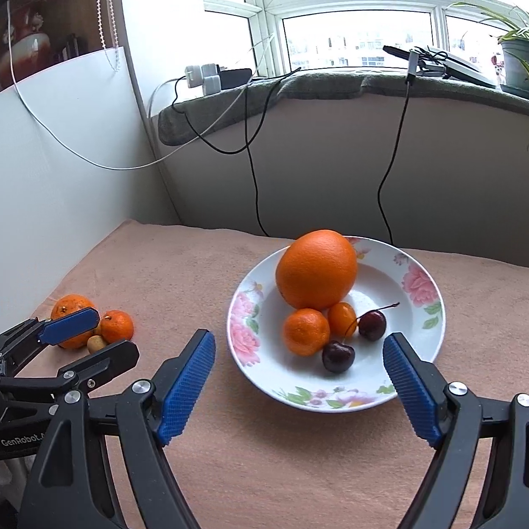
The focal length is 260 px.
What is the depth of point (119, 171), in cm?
43.1
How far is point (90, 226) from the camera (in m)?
0.390
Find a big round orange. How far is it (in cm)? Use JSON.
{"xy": [317, 270], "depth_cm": 20.1}
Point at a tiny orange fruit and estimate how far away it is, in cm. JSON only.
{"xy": [305, 328], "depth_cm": 18.6}
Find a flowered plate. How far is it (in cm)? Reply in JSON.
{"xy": [390, 276], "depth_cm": 23.6}
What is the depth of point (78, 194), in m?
0.348
